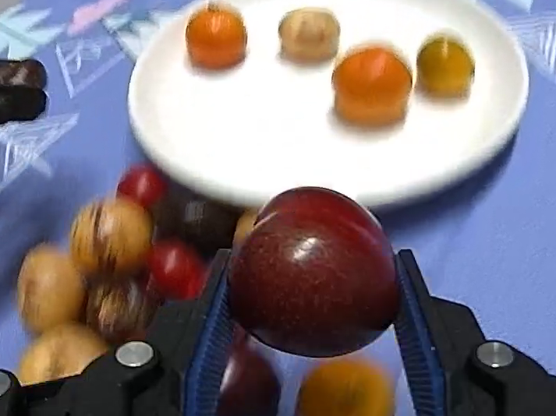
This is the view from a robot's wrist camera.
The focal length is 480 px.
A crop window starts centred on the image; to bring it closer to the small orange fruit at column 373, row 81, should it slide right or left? right
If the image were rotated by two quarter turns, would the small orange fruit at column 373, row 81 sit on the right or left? left
